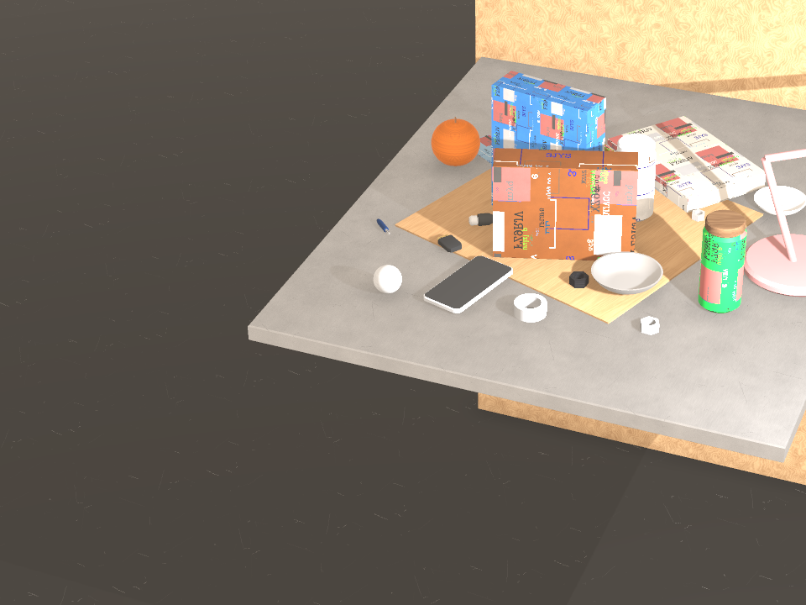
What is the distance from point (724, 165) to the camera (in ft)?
10.024

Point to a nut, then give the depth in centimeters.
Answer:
[578, 279], 280.9 centimeters

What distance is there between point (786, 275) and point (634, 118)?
560 mm

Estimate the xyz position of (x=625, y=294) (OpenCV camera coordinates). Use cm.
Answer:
(33.0, -1.2, 278.2)

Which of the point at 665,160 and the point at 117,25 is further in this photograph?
the point at 117,25

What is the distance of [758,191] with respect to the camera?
299.9cm

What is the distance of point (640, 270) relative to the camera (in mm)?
2836

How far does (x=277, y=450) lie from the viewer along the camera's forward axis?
3829mm

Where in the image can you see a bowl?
[788, 199]

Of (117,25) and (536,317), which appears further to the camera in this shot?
(117,25)

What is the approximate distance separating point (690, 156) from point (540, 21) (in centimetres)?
46.2

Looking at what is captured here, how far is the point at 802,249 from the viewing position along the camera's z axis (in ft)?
9.379

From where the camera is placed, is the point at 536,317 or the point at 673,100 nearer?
the point at 536,317

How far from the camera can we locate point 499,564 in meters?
3.524

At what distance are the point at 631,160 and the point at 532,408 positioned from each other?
3.767 feet

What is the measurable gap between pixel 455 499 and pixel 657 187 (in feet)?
2.997

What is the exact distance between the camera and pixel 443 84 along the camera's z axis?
16.925ft

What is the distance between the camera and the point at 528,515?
11.937ft

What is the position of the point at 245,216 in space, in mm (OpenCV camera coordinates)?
(-385, -211, 4603)
